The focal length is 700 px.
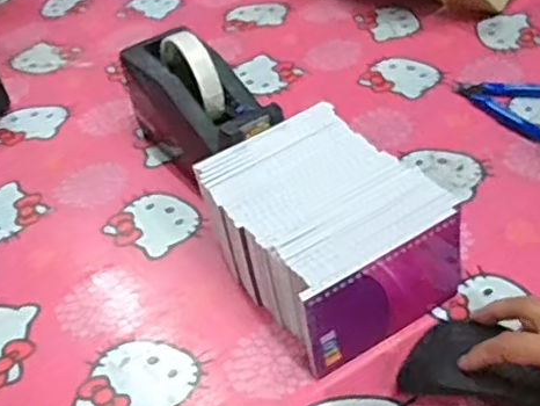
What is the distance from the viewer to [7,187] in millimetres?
692

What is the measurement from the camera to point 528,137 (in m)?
0.65

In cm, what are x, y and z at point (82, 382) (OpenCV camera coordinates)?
(-13.6, 13.0, 50.8)

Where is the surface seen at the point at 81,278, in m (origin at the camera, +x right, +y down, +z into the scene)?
(-0.157, 0.064, 0.586)

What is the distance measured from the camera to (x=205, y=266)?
1.898ft

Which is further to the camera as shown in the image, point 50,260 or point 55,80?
point 55,80

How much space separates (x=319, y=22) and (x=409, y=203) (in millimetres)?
426

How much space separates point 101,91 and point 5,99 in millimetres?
105

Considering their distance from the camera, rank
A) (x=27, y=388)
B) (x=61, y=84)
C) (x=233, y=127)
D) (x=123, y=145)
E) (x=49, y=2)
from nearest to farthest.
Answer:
(x=27, y=388)
(x=233, y=127)
(x=123, y=145)
(x=61, y=84)
(x=49, y=2)

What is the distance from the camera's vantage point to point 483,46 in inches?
30.64

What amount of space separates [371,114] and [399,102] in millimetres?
34

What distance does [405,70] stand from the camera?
29.99 inches

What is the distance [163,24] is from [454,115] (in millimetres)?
417

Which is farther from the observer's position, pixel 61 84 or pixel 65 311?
pixel 61 84

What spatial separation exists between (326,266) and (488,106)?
314 millimetres

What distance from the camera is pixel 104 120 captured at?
29.72 inches

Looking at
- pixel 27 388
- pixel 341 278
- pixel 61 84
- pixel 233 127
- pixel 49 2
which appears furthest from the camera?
pixel 49 2

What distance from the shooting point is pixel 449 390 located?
0.47 m

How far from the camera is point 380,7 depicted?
875 mm

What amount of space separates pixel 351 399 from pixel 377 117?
33.0cm

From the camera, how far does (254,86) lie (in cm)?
77.7

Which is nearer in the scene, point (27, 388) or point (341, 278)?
point (341, 278)

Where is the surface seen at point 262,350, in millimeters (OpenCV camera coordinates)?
(-5, 109, 512)
